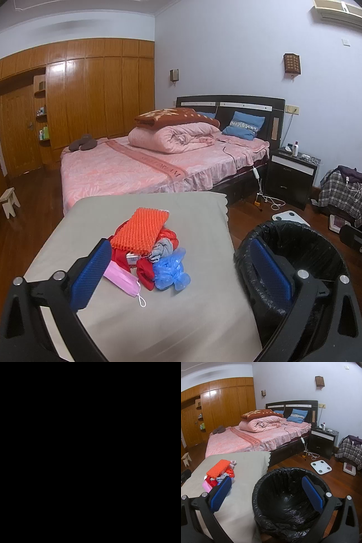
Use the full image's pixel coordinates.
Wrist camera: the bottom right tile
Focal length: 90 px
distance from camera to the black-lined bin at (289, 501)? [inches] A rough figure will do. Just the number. 17
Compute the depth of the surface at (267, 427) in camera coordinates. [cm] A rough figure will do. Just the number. 142
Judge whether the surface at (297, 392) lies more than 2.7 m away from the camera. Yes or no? no
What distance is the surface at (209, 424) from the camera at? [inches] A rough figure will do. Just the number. 98
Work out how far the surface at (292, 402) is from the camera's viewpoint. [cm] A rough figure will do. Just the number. 186
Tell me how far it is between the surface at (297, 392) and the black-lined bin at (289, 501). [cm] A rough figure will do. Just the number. 219
